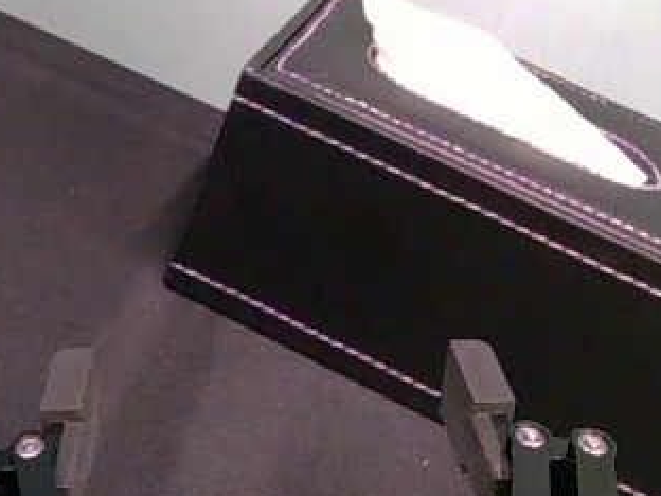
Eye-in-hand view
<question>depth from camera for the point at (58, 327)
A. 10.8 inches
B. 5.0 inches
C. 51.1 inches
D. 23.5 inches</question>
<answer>A.</answer>
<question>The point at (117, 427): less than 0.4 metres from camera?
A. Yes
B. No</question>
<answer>A.</answer>
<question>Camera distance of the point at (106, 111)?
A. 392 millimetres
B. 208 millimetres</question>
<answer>A.</answer>
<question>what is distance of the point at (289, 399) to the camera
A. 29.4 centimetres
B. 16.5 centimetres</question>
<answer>A.</answer>
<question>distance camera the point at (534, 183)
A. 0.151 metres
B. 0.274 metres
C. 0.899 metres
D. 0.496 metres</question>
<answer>B.</answer>
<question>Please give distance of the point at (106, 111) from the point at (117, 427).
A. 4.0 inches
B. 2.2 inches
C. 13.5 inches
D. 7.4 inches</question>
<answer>D.</answer>
